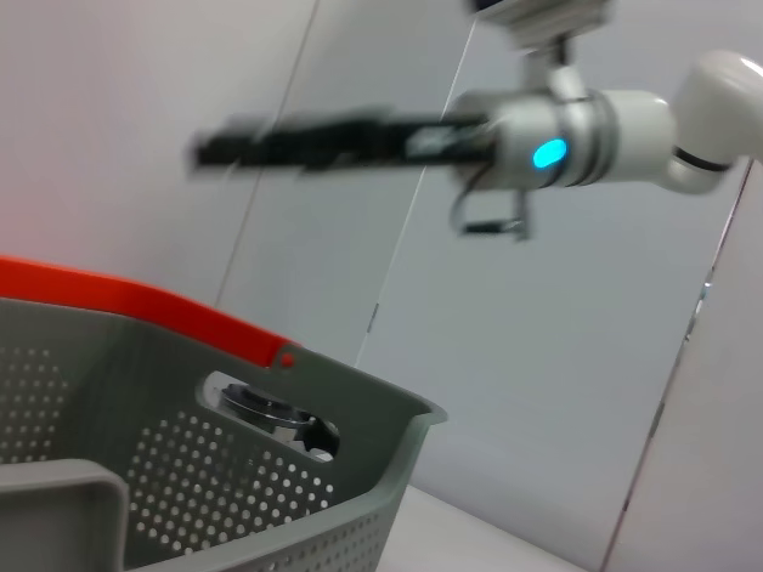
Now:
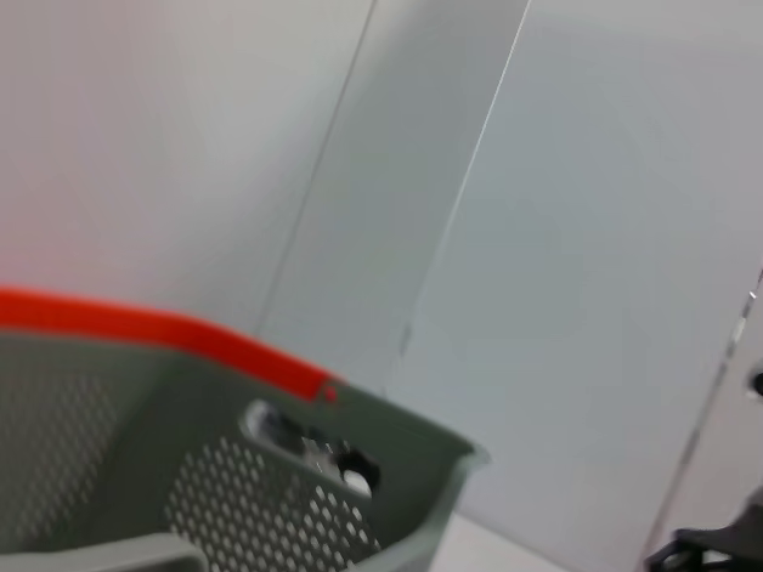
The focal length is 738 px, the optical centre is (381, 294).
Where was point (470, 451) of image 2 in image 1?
[428, 411]
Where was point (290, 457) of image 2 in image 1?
[249, 426]
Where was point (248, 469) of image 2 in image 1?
[207, 442]
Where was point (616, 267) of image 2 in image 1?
[581, 242]
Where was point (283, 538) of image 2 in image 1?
[245, 511]
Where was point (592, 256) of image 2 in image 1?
[557, 232]
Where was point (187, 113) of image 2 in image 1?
[136, 79]
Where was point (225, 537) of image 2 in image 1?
[185, 512]
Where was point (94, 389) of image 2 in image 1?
[44, 361]
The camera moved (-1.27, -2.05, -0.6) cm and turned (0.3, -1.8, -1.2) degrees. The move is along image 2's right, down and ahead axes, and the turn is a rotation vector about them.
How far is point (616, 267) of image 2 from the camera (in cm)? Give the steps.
In image 1: (581, 242)
Lens distortion: small
With the camera's turn undone = (581, 242) rotated by (-0.3, 1.8, 1.2) degrees = (607, 250)
Parallax in y = 250 − 267 = -17 px
Pixels from centre = 250 − 294 = -44 px
Depth = (focal length × move down − pixels from centre × move ahead) ÷ parallax = (738 × (-2.05) − (-44) × (-0.6)) ÷ (-17) = (-1512.9 − 26.4) ÷ (-17) = -1539.3 ÷ (-17) = 90.5 cm
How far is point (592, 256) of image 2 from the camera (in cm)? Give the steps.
In image 1: (557, 232)
Lens distortion: small
With the camera's turn undone = (557, 232) rotated by (-0.3, 1.8, 1.2) degrees = (583, 239)
Parallax in y = 239 − 256 = -17 px
Pixels from centre = 239 − 294 = -55 px
Depth = (focal length × move down − pixels from centre × move ahead) ÷ parallax = (738 × (-2.05) − (-55) × (-0.6)) ÷ (-17) = (-1512.9 − 33) ÷ (-17) = -1545.9 ÷ (-17) = 90.9 cm
